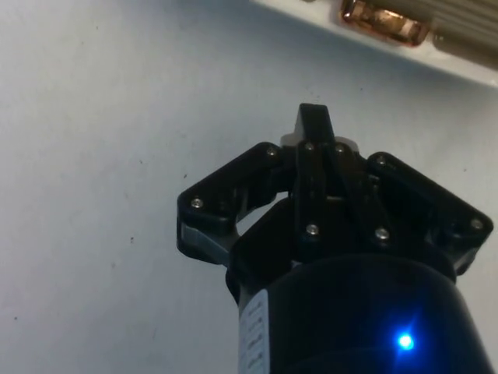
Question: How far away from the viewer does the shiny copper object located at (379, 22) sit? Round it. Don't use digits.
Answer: nine inches

